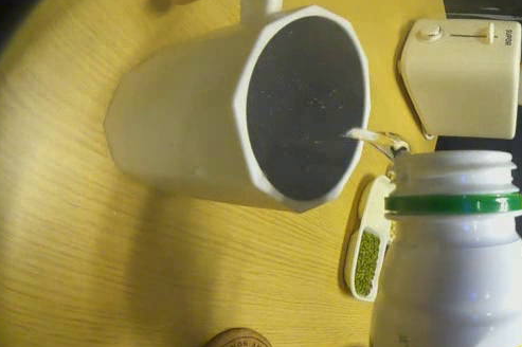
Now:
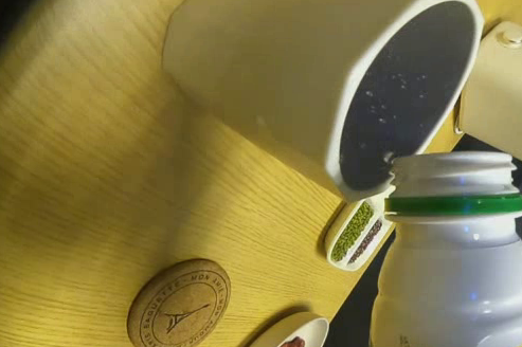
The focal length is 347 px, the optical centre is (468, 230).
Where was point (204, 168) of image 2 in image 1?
[197, 245]
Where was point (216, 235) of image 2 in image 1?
[237, 304]
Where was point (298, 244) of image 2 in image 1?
[320, 292]
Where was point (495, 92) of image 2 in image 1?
[438, 85]
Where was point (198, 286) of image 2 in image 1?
out of view
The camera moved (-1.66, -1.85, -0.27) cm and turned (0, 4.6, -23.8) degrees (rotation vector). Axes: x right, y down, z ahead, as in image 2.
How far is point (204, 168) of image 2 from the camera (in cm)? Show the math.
Same point in image 1: (197, 245)
Lens distortion: too large to triangulate
Depth ≈ 14.8 cm
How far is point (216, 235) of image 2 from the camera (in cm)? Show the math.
Same point in image 1: (237, 304)
Lens distortion: too large to triangulate
Depth ≈ 18.5 cm
